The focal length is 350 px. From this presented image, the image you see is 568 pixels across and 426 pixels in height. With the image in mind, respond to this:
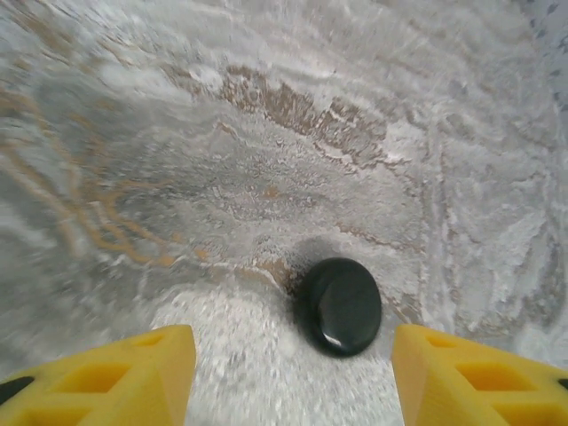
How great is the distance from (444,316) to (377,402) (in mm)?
81

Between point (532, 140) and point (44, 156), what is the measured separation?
446 mm

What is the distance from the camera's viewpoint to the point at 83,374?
6.8cm

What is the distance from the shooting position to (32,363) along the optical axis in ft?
0.373

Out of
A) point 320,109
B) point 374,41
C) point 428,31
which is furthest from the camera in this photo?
point 428,31

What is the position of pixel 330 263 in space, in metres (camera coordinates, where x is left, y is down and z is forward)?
(-0.021, 0.024, 0.172)

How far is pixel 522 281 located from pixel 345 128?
0.224 meters

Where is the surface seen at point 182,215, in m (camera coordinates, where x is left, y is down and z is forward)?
(0.046, 0.001, 0.151)

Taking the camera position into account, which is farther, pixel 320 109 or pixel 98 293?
pixel 320 109

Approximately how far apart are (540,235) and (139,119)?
0.379 meters

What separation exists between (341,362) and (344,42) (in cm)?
20.4

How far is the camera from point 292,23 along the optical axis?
0.698ft

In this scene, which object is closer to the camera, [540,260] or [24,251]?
[24,251]

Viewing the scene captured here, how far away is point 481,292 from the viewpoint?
0.876ft

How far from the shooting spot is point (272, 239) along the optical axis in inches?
6.84

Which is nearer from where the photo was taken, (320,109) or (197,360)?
(197,360)

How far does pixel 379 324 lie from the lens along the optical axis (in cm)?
17.7

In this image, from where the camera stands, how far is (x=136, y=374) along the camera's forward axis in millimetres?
65

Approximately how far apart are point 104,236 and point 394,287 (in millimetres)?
163

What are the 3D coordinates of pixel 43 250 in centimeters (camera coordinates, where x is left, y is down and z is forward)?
(8.6, 1.3, 12.1)

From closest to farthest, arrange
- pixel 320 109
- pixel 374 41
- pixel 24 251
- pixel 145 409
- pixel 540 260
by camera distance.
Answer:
pixel 145 409
pixel 24 251
pixel 320 109
pixel 374 41
pixel 540 260

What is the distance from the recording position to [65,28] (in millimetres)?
140

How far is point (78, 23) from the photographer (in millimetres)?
144
